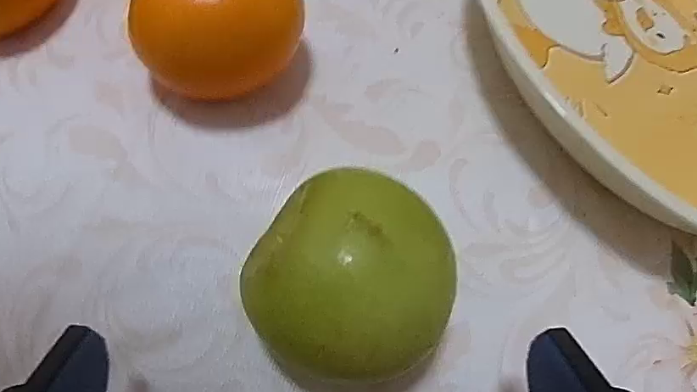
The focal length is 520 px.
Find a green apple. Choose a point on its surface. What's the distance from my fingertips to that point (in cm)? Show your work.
Where the fingertips would meet: at (318, 333), depth ≈ 12.9 cm
Green apple: at (348, 285), depth ≈ 10.8 cm
Forward = object depth − fingertip depth = 10.8 − 12.9 = -2.1 cm
Right of the fingertips ≈ 0.6 cm
Down from the fingertips ≈ -1.7 cm
Total distance = √(forward² + right² + down²) = √((-2.1)² + 0.6² + (-1.7)²) = 2.8 cm
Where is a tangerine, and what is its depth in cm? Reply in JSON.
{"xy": [216, 9], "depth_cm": 14.3}
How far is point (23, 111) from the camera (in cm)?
17.4
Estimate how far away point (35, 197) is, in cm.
15.9
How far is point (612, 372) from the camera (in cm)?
14.1
